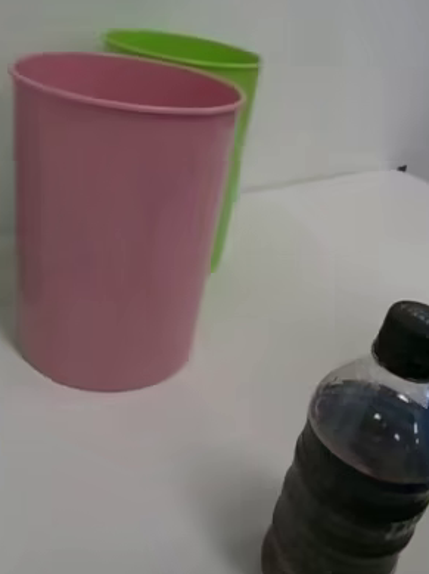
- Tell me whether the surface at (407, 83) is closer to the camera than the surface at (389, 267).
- No
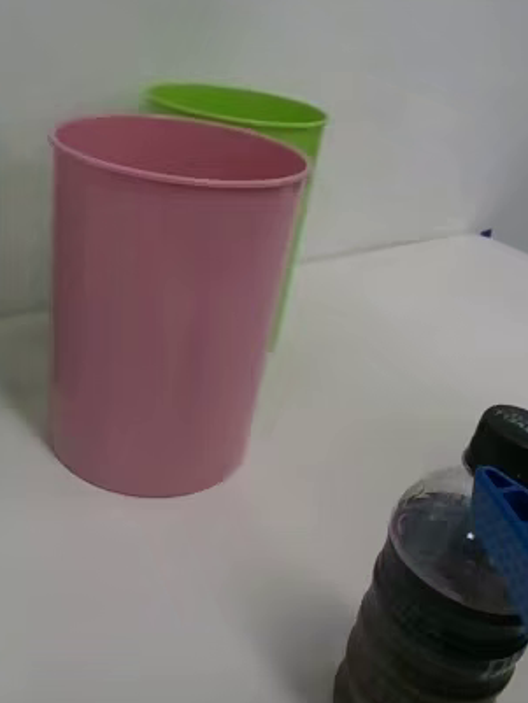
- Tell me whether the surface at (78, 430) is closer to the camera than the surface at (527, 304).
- Yes
